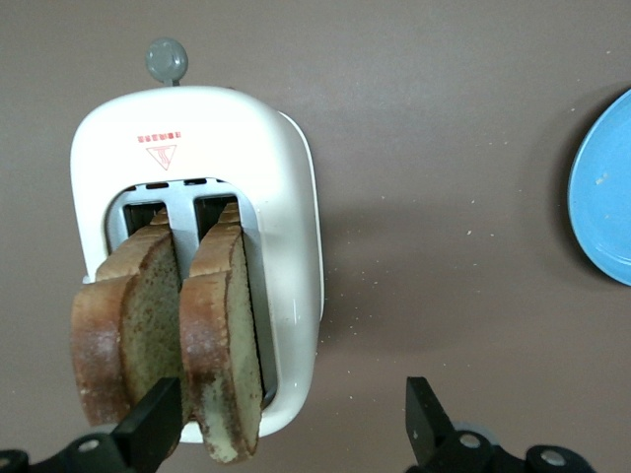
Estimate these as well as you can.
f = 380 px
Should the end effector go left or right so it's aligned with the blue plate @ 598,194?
right
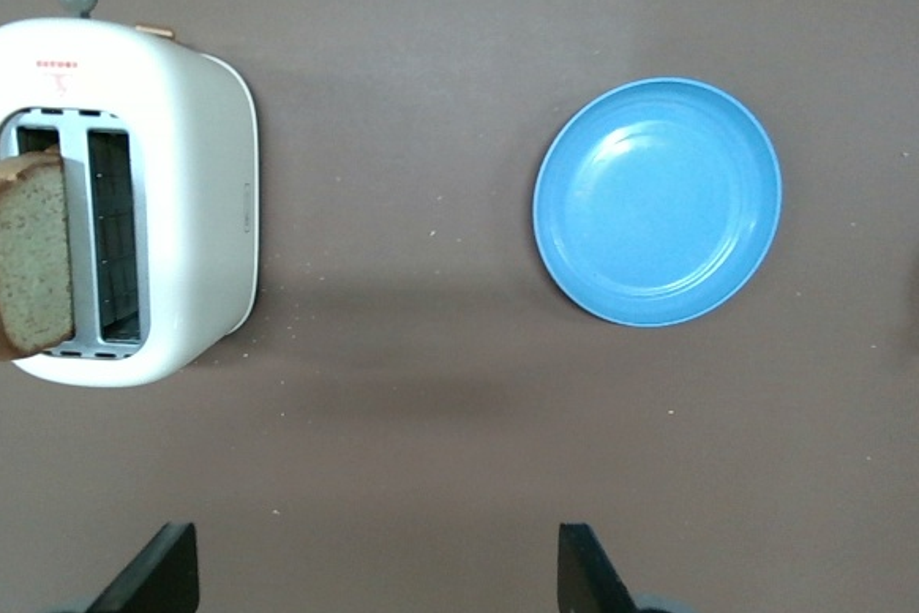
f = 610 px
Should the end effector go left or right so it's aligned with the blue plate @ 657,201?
right
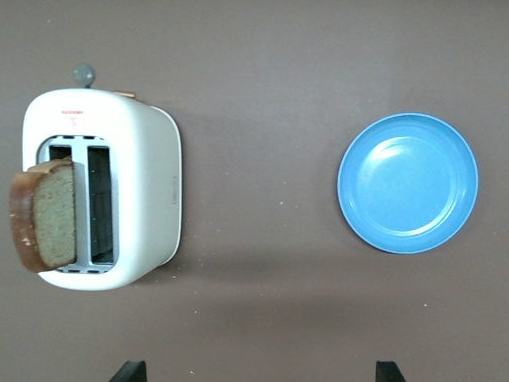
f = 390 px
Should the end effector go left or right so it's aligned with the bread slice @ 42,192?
left
